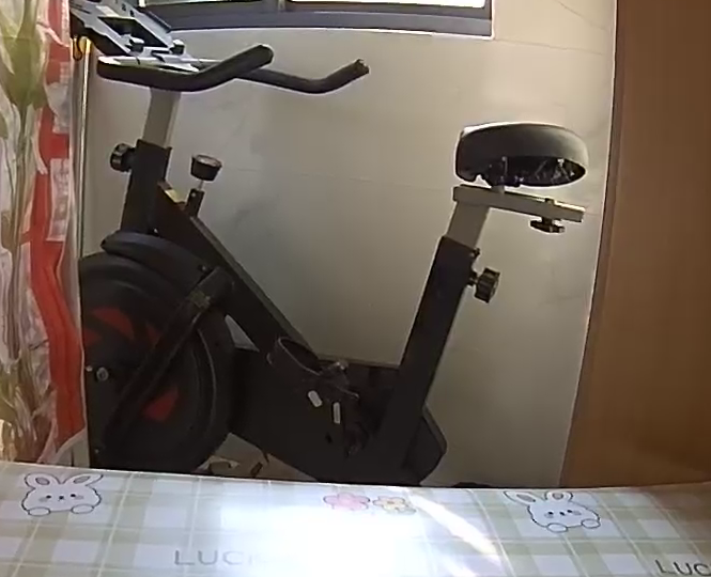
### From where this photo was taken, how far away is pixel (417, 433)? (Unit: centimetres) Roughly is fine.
133 centimetres

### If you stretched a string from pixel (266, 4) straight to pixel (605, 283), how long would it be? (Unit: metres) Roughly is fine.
1.11 metres

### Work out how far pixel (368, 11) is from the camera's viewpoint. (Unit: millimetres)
1610 millimetres

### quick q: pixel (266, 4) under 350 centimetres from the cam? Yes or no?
yes

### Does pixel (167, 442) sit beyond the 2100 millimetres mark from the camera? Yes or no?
no

